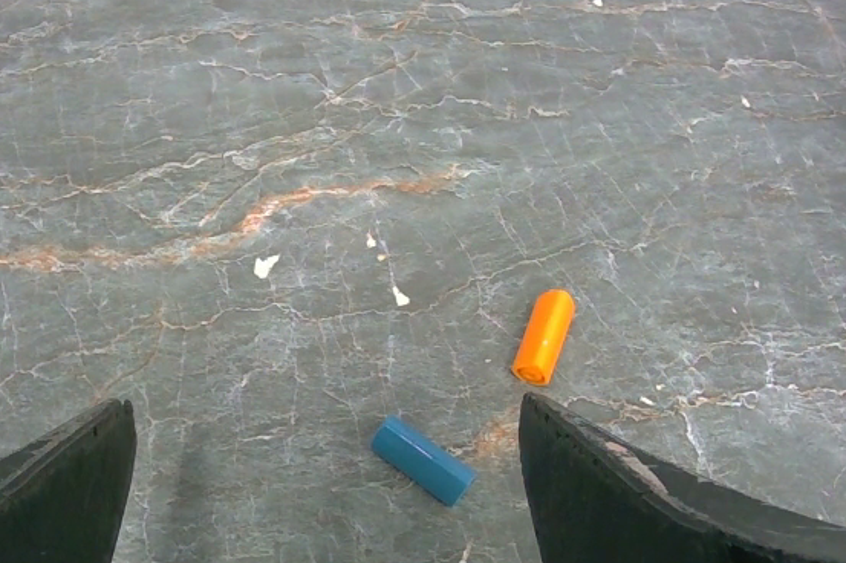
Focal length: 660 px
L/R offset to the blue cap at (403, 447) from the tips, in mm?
22 millimeters right.
